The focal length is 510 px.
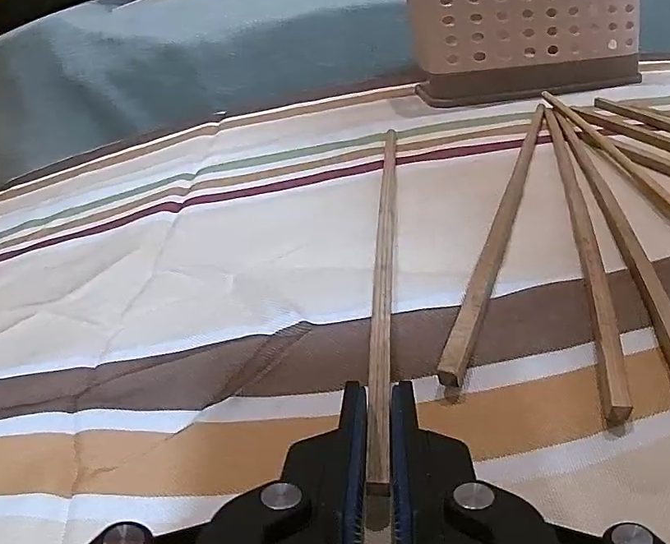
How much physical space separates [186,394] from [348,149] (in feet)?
0.641

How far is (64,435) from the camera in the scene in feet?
0.501

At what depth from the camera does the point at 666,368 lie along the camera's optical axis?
12.6 centimetres

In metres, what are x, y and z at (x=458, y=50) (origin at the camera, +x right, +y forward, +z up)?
(0.084, 0.322, 0.155)

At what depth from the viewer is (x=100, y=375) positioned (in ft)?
0.576

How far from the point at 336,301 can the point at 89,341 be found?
0.107 m

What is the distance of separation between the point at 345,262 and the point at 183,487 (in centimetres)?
11.0

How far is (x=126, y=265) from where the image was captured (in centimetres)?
24.1

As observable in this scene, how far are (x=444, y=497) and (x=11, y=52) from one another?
2.302ft

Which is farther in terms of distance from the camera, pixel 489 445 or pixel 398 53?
pixel 398 53

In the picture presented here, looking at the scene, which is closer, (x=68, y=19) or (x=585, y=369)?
(x=585, y=369)

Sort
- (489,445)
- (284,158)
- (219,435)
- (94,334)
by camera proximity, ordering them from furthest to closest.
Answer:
(284,158), (94,334), (219,435), (489,445)

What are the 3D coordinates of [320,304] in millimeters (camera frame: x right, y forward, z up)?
(-5, 186, -12)

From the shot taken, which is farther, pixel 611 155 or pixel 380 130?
pixel 380 130

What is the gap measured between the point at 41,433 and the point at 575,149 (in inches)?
11.20

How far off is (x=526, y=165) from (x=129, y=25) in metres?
0.503

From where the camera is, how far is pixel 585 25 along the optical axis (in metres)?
0.309

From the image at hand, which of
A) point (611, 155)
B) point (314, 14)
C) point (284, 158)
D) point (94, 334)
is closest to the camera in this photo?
point (94, 334)

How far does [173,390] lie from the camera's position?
6.39 inches

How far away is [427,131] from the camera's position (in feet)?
1.014

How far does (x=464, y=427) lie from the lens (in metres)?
0.130

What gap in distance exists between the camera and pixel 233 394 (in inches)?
6.16

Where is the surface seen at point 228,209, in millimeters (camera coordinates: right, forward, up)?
(-58, 269, 34)
